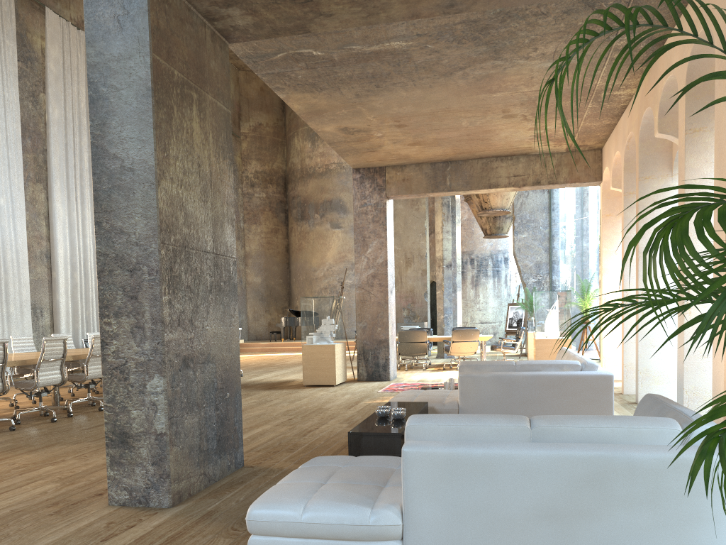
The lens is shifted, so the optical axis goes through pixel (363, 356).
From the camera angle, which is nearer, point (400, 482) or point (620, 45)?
point (400, 482)

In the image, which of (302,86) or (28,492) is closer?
(28,492)

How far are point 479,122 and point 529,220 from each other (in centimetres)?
857

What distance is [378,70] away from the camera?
6.82 metres

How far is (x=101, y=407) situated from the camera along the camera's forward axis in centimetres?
832

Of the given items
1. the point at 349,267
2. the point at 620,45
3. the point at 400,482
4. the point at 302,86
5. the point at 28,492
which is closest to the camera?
the point at 400,482

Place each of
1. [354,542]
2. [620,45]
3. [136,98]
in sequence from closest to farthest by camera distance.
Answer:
[354,542] < [136,98] < [620,45]

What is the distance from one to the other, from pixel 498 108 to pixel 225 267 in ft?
17.0

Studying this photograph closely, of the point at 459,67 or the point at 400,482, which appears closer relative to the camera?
the point at 400,482

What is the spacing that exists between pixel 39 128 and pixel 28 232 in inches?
100

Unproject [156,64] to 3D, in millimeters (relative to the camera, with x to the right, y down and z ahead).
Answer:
(-1245, -1757, 3754)

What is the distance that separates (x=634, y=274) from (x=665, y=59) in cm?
303

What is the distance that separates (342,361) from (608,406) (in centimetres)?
616

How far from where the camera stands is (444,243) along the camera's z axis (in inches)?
669

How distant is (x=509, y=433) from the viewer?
256 cm

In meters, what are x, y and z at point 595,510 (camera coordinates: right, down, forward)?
(0.89, 0.59, 2.39)

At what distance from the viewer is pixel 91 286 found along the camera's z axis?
16.3 m

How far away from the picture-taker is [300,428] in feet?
21.7

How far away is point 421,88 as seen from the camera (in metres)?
7.38

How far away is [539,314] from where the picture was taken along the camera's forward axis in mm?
58347

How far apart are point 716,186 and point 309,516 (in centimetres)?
189

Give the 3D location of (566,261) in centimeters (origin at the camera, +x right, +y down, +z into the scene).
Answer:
(1619, -757, 4950)

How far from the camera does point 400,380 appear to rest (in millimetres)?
11533
